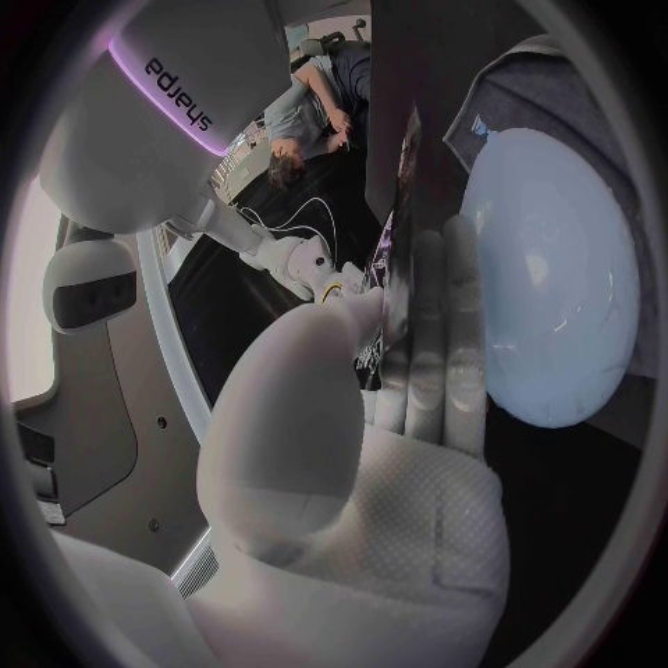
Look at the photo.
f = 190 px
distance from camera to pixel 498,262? Approx. 9 cm.
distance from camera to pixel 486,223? Approx. 10 cm.
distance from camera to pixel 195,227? Approx. 34 cm.
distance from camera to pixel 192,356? Approx. 150 cm.
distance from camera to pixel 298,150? Approx. 83 cm.
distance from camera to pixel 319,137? Approx. 91 cm.
